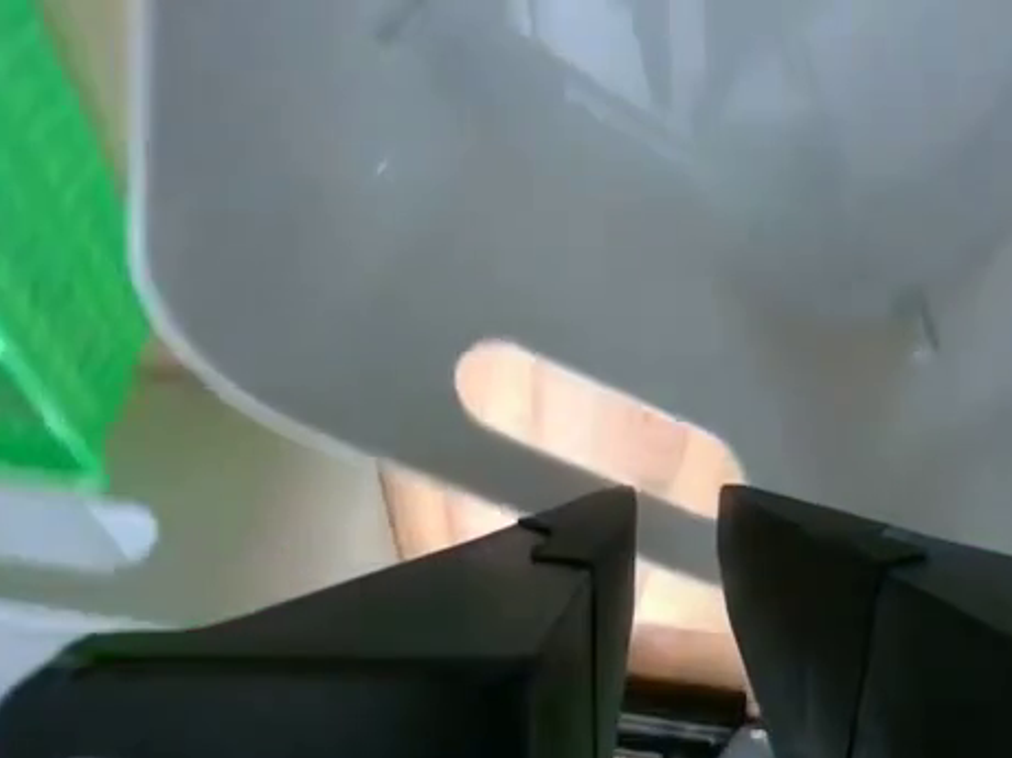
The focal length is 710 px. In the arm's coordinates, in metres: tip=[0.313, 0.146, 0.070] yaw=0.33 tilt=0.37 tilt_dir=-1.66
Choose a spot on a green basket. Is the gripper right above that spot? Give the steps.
Green basket: pixel (23, 315)
Spot straight below the gripper: (706, 275)
Error right in the picture ≈ -0.122 m
Error up in the picture ≈ 0.017 m, after correcting for the viewing angle (in raw pixels, the point is below the landing spot)
Picture right, in the arm's axes = (cos(yaw), sin(yaw)) = (cos(0.33), sin(0.33)) = (0.946, 0.324)
Picture up, in the arm's axes = (-sin(yaw), cos(yaw)) = (-0.324, 0.946)
Move = error right * picture right + error up * picture up = -0.122 * (0.946, 0.324) + 0.017 * (-0.324, 0.946) = (-0.121, -0.023) m
Goal = tip + move = (0.313, 0.146) + (-0.121, -0.023) = (0.192, 0.123) m
Length of the move = sqrt((-0.121)^2 + (-0.023)^2) = 0.123 m
Lined up (within 0.02 m)? 0.123 >= 0.02, so no
